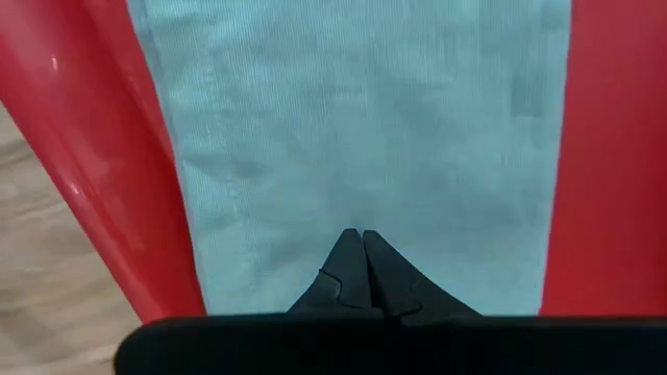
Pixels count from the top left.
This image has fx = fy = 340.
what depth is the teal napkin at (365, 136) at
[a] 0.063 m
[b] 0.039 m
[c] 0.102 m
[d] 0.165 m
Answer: [c] 0.102 m
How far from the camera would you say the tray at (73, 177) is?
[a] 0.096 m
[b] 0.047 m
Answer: [a] 0.096 m
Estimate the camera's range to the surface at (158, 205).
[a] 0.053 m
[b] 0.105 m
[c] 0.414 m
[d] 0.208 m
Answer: [b] 0.105 m
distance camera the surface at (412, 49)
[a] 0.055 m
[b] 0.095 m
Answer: [b] 0.095 m
